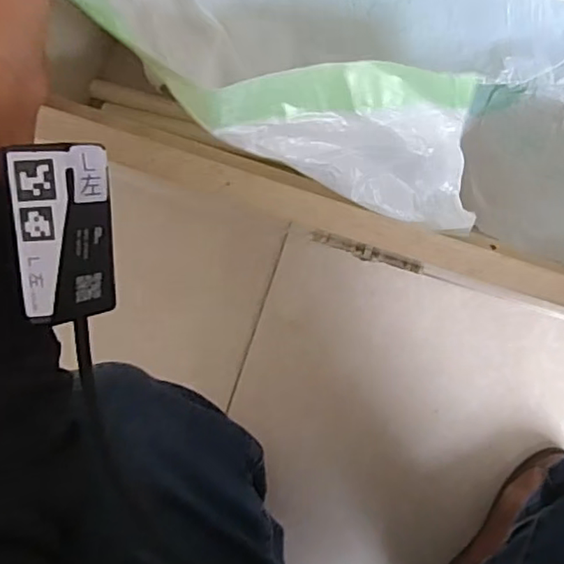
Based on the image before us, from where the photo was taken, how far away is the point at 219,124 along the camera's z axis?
26.0cm

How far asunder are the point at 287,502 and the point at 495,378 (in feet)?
0.85

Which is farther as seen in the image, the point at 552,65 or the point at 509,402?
the point at 509,402

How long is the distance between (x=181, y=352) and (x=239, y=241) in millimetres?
125

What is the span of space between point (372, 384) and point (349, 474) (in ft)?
0.31

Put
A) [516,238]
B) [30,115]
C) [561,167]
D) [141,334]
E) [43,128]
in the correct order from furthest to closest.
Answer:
[141,334] > [516,238] > [561,167] > [43,128] > [30,115]

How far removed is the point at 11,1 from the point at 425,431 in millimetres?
538

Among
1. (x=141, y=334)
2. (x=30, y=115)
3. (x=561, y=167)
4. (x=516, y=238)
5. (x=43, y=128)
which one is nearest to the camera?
(x=30, y=115)

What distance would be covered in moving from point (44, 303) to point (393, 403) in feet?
1.50

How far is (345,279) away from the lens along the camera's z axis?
2.061 feet

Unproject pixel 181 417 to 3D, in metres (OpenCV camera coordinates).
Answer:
(-0.048, 0.070, 0.327)

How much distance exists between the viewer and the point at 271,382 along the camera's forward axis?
628mm

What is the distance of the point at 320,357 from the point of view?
2.078ft

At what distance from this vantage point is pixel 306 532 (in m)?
0.62

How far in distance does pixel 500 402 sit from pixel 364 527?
201mm

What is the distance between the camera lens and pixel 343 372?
2.065 ft

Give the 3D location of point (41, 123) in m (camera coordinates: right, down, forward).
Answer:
(-0.118, -0.084, 0.315)

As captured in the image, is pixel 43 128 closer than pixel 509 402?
Yes

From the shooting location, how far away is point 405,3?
0.28m

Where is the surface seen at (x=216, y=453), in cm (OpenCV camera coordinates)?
(-3.1, 9.4, 33.8)

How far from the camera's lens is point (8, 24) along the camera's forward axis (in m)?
0.23

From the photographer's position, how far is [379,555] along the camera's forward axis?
0.63 m

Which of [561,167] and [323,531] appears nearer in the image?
[561,167]
